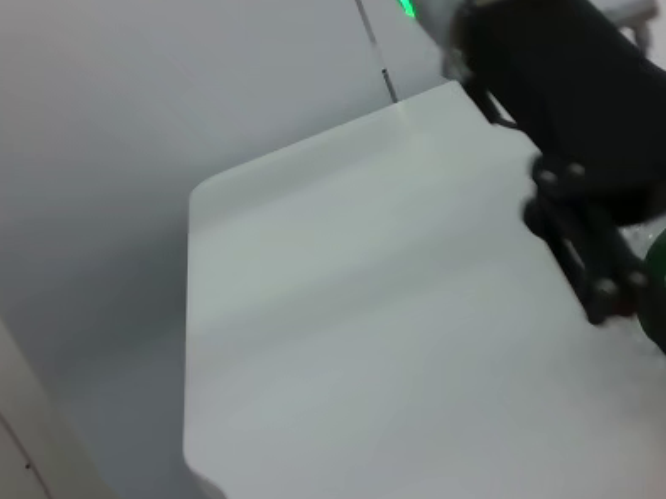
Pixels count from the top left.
Checking: how far is pixel [428, 224] from my camera right now?
A. 99.5 centimeters
B. 66.9 centimeters
-> B.
At what distance from the camera does pixel [607, 117] appear?
A. 17.4 centimeters
B. 36.2 centimeters
-> B.
What's the camera depth reading for pixel [626, 330]?
A. 49.4 centimeters
B. 31.0 centimeters
C. 19.4 centimeters
-> A.
Can you see whether pixel [271, 273] or pixel [315, 498] is farther from the camera?
A. pixel [315, 498]
B. pixel [271, 273]
-> B.
How far into the scene is pixel [570, 323], counting from the camera?
A. 72.6 centimeters
B. 102.4 centimeters
C. 51.5 centimeters
-> C.
